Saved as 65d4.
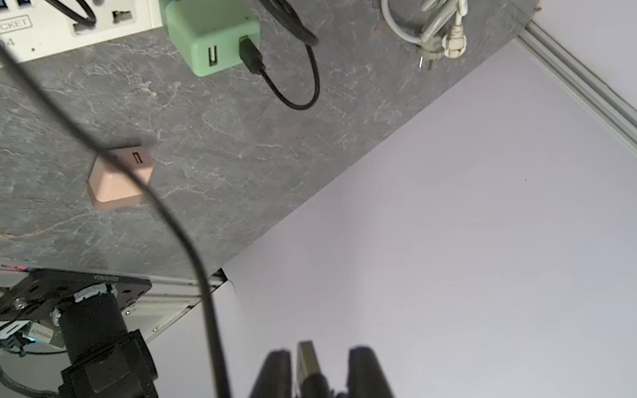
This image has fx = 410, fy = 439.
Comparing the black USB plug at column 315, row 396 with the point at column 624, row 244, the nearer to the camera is the black USB plug at column 315, row 396.
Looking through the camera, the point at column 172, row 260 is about 587 mm away.
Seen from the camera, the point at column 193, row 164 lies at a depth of 426 mm.
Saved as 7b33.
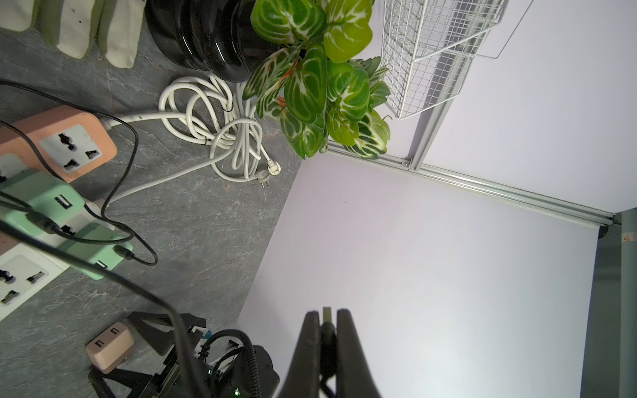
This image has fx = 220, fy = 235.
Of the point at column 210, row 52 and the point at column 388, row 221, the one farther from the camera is the point at column 388, row 221.
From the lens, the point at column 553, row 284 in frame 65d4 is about 690 mm away.
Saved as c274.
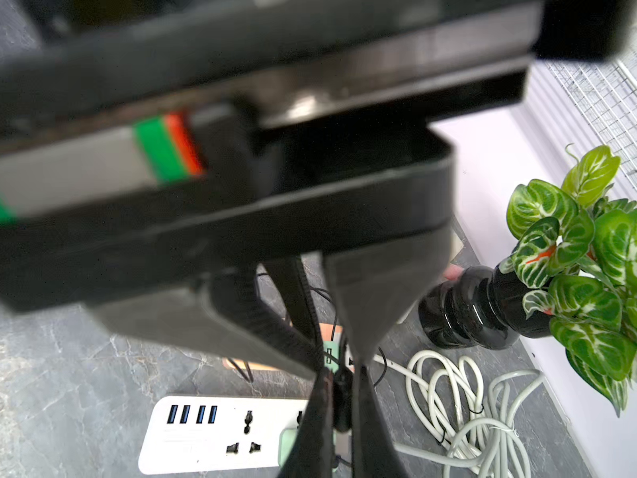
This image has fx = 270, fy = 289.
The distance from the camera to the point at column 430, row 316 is 389 mm.
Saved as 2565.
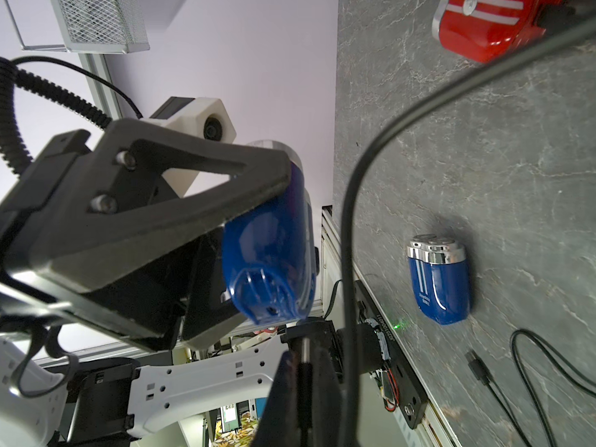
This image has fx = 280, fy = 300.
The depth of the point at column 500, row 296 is 214 mm.
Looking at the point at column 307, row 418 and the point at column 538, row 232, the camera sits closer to the point at column 307, row 418.
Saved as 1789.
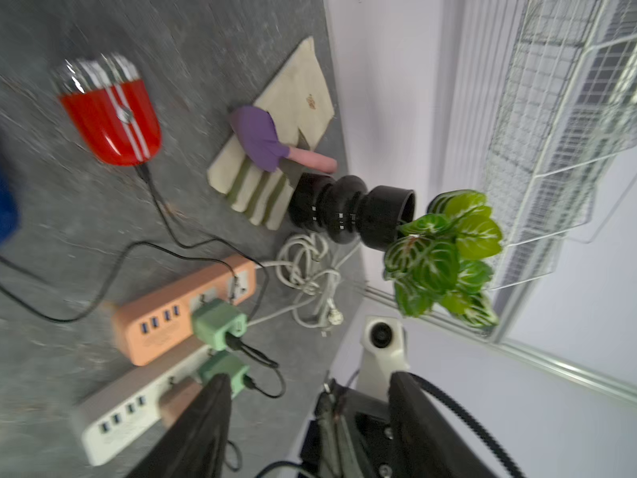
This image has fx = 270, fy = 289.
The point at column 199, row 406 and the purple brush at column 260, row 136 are 314 mm apart.
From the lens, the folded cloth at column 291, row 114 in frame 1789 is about 378 mm away.
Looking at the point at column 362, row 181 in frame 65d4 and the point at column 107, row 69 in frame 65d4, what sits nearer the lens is the point at column 107, row 69 in frame 65d4.
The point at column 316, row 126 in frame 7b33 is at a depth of 197 mm.
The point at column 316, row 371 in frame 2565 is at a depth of 84 mm.
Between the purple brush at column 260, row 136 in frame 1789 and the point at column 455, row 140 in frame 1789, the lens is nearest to the purple brush at column 260, row 136 in frame 1789.
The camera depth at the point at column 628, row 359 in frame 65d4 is 656 mm.
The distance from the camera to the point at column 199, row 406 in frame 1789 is 76 mm.
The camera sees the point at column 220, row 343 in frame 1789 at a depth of 268 mm.
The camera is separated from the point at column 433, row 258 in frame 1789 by 276 mm.
